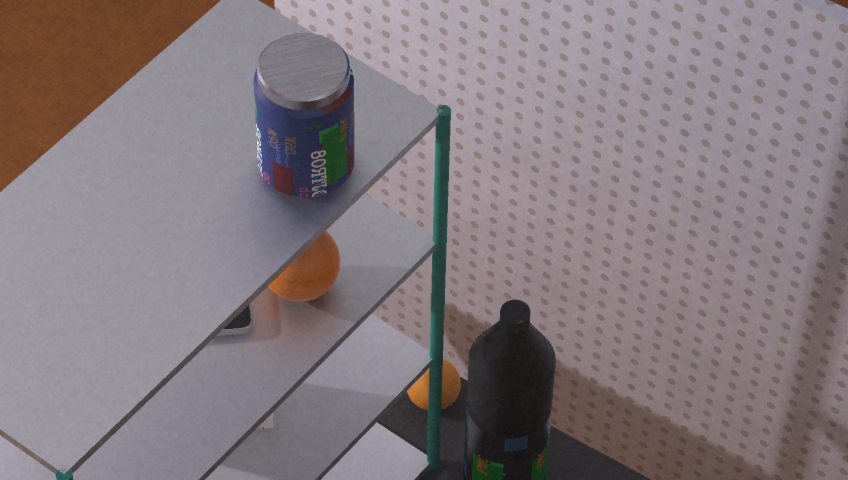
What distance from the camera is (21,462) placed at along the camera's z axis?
99.43 inches

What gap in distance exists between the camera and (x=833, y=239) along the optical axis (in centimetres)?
298.0

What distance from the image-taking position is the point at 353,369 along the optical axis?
282.9 cm

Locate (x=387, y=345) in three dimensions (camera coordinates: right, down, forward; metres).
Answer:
(-0.037, 0.108, 2.849)

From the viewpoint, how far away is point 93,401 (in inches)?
92.03

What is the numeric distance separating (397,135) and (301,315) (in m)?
0.219

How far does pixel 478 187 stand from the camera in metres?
3.293

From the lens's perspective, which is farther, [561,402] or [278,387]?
[561,402]

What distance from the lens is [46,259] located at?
2.432 m

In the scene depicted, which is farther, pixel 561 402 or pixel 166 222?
pixel 561 402

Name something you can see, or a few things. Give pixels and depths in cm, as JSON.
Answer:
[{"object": "jar", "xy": [304, 115], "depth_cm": 238.9}]

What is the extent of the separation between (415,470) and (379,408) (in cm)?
20.0

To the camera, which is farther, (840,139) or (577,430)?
(577,430)

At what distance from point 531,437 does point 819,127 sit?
437 mm

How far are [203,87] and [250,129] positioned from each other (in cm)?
6.8

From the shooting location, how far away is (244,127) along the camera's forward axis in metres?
2.530

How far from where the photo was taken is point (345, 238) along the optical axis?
2.693 metres

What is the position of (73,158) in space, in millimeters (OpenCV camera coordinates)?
(-316, -73, 2504)
